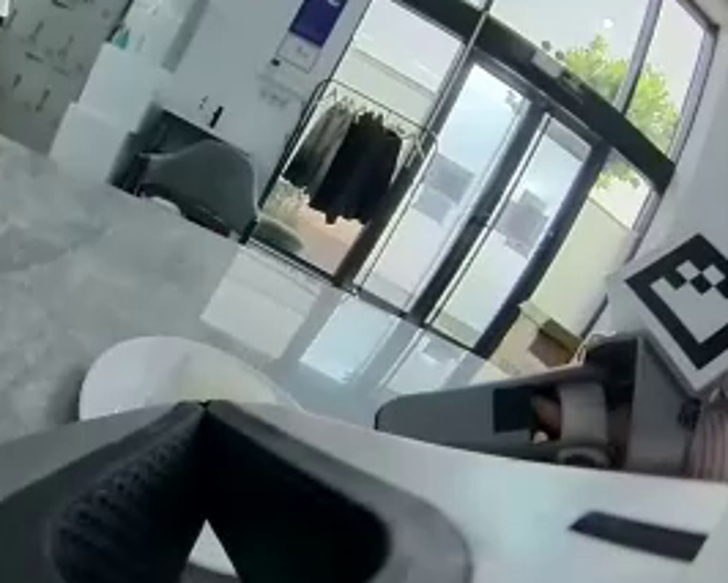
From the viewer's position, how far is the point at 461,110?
353.9cm

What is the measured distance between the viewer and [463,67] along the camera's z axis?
3385 millimetres

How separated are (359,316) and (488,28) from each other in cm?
366.9

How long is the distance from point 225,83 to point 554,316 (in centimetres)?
376.5

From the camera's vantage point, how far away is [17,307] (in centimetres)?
18.8

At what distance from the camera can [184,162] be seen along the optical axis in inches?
55.88

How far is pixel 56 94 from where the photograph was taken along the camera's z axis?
2083mm

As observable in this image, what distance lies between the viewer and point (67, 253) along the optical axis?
0.271 m

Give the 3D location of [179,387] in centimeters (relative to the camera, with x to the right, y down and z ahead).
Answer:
(-10.6, 6.2, 23.5)

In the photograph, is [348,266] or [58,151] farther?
[348,266]

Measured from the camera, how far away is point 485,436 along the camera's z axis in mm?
183

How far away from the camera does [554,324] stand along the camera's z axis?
386.3 centimetres

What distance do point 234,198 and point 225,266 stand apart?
1.114 meters

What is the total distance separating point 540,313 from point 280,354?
3.973 m

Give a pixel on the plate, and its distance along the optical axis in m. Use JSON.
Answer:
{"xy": [143, 376], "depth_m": 0.218}

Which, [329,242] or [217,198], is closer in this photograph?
[217,198]

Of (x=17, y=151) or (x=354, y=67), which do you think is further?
(x=354, y=67)

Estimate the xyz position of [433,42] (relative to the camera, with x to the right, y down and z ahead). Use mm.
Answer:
(711, -2026, 3256)
